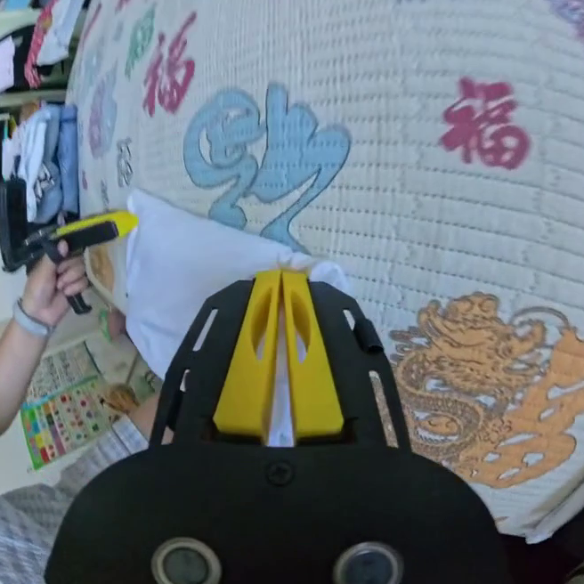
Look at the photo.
### how about point (x=451, y=197), is it farther than 20 cm from the camera
(a) Yes
(b) No
b

### how about point (x=223, y=59), is it farther than 6 cm from the camera
(a) Yes
(b) No
a

### how about point (x=296, y=99), is it farther than 8 cm from the camera
(a) No
(b) Yes
b

### how about point (x=413, y=279), is it farther than 8.7 cm from the camera
(a) Yes
(b) No
a

### how about point (x=394, y=211), is it farther than 5.2 cm from the camera
(a) Yes
(b) No
a

### how about point (x=425, y=145), is it farther than 19 cm from the camera
(a) Yes
(b) No
b

